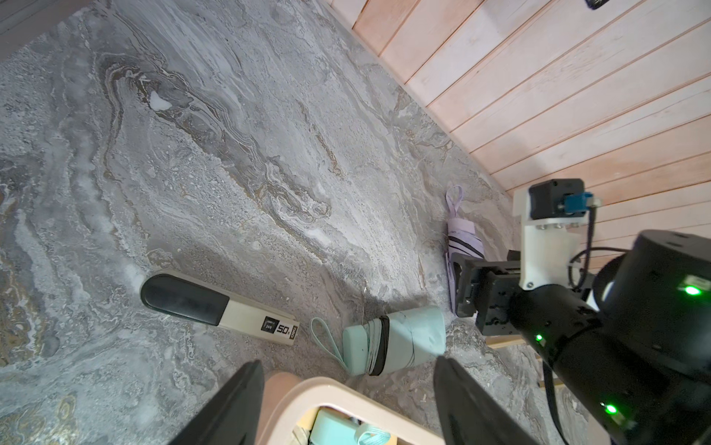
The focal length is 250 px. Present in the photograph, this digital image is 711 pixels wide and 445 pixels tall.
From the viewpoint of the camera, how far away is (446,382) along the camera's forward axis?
0.083m

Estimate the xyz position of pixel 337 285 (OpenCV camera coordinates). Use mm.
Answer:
(-15, 73, 335)

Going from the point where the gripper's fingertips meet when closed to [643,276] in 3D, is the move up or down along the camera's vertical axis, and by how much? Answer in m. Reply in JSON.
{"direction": "up", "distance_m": 0.027}

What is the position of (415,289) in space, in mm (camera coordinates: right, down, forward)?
(106, 93, 397)

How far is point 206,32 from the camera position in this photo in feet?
1.033

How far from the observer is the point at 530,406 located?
0.482m

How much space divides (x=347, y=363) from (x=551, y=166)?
55.0 centimetres

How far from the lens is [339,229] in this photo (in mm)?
352

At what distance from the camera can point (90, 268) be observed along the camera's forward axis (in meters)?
0.225

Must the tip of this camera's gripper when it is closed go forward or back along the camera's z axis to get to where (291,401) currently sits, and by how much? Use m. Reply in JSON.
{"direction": "forward", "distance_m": 0.056}

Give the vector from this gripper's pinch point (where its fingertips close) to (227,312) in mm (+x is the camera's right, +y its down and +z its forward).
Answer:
(-111, 21, 131)

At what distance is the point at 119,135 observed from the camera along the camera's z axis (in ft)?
0.830

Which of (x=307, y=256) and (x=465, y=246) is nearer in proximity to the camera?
(x=307, y=256)

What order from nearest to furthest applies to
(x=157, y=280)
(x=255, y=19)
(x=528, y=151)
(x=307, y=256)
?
1. (x=157, y=280)
2. (x=307, y=256)
3. (x=255, y=19)
4. (x=528, y=151)

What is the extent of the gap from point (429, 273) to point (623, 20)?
40.9cm

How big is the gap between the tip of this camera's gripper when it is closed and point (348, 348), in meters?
0.230

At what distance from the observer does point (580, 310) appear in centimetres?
19.3

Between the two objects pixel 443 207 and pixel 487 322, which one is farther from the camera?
pixel 443 207

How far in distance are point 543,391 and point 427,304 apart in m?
0.355

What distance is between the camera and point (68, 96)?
240 millimetres

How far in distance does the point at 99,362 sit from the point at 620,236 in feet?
3.076

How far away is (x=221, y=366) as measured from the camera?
25.8 cm

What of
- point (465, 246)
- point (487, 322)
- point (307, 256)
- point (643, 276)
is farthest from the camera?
point (465, 246)

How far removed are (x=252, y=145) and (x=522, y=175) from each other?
573 millimetres

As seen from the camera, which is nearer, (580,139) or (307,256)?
(307,256)

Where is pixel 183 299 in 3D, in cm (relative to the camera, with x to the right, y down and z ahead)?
(-13.6, 5.5, 20.6)

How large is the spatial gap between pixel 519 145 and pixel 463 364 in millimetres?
417
